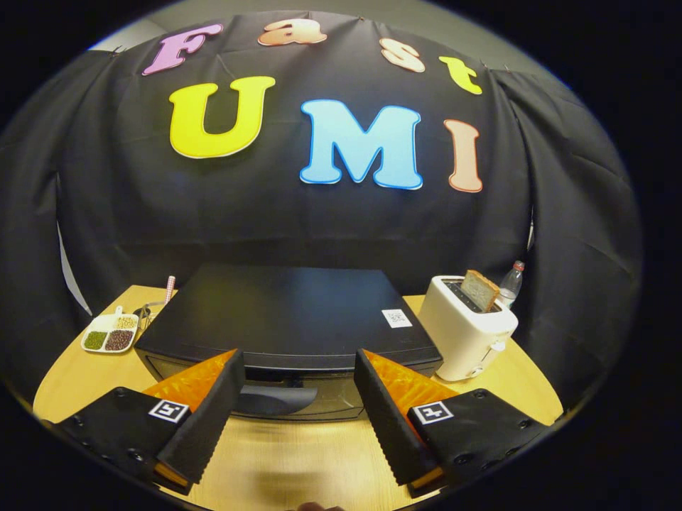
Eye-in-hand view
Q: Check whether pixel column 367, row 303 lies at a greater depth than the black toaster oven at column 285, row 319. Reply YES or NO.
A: YES
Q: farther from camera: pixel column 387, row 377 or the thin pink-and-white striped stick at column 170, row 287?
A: The thin pink-and-white striped stick at column 170, row 287
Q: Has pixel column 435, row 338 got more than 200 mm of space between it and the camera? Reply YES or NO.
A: YES
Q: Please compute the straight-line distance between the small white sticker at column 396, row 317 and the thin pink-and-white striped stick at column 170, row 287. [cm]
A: 41 cm
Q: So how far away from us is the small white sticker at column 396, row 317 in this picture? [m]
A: 0.28 m
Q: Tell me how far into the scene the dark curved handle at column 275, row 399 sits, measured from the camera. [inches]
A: 6 in
